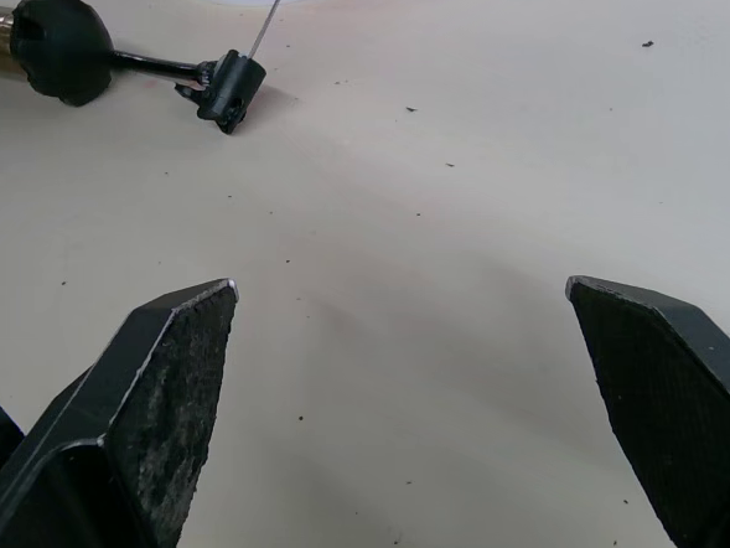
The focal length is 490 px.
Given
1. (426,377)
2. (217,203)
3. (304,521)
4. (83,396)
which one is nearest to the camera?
(83,396)

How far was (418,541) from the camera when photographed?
0.335ft

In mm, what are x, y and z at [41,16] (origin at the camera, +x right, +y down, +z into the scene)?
(-131, -104, 189)

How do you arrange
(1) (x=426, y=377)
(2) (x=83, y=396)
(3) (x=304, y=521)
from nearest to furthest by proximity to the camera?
1. (2) (x=83, y=396)
2. (3) (x=304, y=521)
3. (1) (x=426, y=377)

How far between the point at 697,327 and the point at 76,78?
9.33 inches

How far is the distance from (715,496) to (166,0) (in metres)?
0.33

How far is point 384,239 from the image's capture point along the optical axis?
0.16 m

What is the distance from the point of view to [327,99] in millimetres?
214

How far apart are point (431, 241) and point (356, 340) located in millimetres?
45

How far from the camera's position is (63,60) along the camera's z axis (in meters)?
0.20

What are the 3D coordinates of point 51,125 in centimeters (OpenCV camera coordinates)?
(-13.7, -6.5, 20.7)

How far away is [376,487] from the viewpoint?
0.11m

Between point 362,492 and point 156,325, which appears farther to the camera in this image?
point 362,492

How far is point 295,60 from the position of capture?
234 mm

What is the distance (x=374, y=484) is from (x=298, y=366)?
0.122ft

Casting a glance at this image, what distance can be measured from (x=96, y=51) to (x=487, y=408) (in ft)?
0.70

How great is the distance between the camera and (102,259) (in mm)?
161

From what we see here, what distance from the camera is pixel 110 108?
213 mm

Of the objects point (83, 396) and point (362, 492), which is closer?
point (83, 396)

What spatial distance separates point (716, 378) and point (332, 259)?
4.44 inches

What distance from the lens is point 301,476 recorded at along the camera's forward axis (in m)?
0.11

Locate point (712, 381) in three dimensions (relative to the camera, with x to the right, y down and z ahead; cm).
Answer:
(4.5, 1.4, 6.3)

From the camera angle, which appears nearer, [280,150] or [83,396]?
[83,396]
